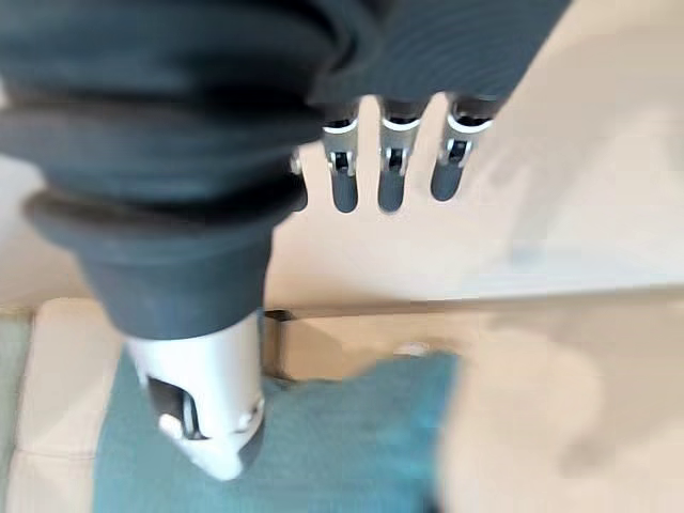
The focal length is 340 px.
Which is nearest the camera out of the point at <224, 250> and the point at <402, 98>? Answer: The point at <224, 250>.
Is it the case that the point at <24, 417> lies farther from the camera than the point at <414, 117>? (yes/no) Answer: Yes.
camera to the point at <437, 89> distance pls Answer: Approx. 8 centimetres.
